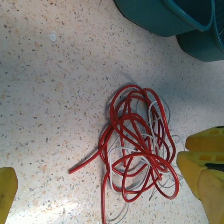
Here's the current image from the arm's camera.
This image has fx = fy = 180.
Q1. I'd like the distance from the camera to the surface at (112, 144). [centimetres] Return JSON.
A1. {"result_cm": 20.4}

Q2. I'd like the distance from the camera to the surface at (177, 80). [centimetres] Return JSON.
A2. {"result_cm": 32.6}

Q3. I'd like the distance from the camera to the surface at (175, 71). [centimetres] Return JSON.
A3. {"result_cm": 32.4}

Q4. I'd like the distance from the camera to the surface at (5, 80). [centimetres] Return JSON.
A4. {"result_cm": 13.6}

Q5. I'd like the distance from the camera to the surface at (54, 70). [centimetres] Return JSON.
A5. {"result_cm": 16.5}

